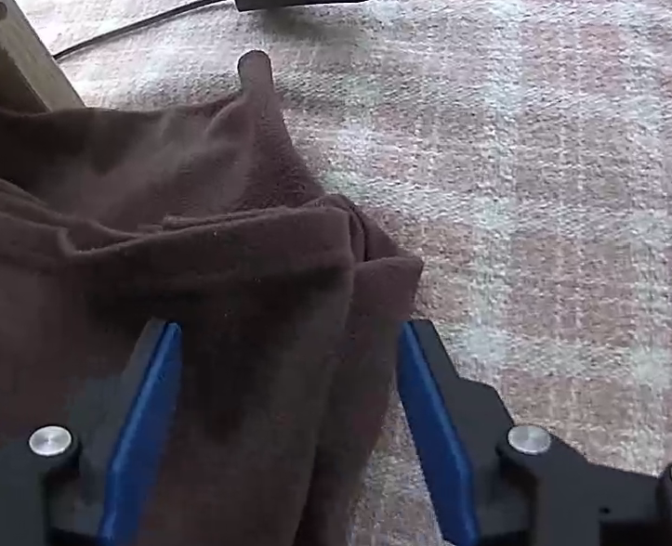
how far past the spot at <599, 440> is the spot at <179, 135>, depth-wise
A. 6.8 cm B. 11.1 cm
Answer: A. 6.8 cm
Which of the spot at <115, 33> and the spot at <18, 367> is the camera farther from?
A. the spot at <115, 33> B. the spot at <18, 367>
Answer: A. the spot at <115, 33>
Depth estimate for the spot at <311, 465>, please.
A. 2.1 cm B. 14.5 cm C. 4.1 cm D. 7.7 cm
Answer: B. 14.5 cm
